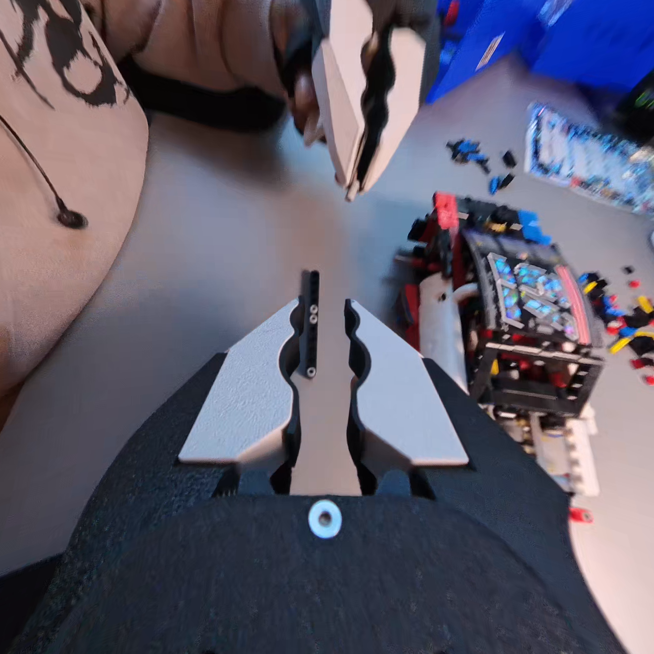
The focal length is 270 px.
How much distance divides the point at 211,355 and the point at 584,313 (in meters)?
0.234

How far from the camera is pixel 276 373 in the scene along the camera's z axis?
86 mm

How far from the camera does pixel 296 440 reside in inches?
2.94

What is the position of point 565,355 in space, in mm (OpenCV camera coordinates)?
(131, 15, 151)

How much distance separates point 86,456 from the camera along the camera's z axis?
156 mm

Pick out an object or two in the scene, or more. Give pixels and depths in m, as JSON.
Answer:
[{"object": "instruction booklet", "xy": [584, 159], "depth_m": 0.364}, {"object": "blue box", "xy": [566, 46], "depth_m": 0.410}]

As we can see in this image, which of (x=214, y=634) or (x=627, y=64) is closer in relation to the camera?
(x=214, y=634)

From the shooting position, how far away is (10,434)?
0.154m

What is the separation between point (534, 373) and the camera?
190 mm

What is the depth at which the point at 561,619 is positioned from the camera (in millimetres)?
39

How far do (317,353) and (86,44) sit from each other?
27.7 cm

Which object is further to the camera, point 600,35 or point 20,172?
point 600,35

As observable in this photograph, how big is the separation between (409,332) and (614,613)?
20.4cm

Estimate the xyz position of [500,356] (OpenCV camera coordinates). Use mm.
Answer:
(115, 20, 182)

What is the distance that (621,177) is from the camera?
0.359 metres

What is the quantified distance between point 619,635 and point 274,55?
1.478ft

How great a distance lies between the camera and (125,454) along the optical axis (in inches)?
2.52

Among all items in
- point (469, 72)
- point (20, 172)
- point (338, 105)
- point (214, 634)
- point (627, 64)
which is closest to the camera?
point (214, 634)
